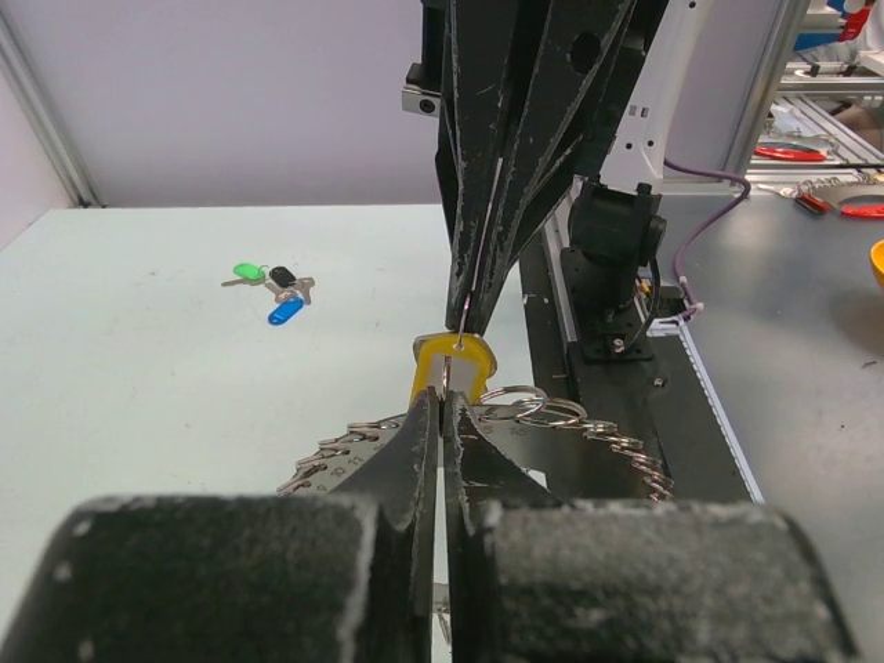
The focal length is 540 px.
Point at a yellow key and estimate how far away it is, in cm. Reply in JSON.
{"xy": [474, 365], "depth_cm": 16.1}
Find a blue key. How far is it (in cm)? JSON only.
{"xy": [290, 307], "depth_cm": 62.3}
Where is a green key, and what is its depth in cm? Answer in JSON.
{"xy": [243, 270], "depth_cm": 68.3}
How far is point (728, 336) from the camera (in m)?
0.57
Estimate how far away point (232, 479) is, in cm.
45.4
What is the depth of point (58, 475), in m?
0.46
